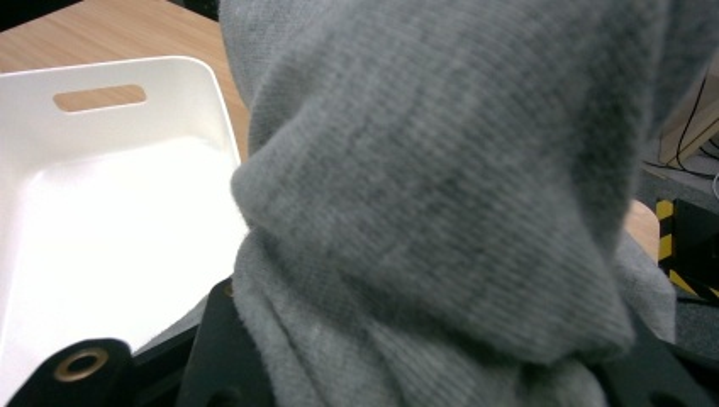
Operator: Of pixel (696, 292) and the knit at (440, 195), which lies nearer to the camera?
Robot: knit at (440, 195)
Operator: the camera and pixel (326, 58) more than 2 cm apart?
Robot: yes
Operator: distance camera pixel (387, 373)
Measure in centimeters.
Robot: 6.1
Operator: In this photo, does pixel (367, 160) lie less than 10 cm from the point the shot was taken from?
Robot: yes
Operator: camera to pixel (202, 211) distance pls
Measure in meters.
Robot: 0.339
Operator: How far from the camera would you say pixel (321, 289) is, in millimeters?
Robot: 65
